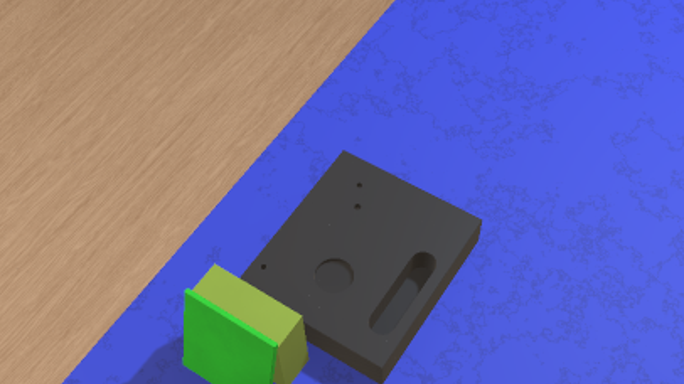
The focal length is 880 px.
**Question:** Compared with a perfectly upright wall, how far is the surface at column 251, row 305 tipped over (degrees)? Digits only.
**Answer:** 90

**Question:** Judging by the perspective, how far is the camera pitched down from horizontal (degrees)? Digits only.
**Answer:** 55

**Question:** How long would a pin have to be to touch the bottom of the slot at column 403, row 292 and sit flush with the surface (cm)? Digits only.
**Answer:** 3.0

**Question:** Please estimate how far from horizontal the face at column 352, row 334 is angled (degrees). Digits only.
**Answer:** 0

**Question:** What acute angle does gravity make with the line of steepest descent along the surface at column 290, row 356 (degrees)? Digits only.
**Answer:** 0

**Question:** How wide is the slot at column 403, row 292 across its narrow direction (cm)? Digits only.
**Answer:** 2.5

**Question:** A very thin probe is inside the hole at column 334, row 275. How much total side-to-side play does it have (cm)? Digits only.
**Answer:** 3.8

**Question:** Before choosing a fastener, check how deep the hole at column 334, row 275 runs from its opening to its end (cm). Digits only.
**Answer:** 0.5

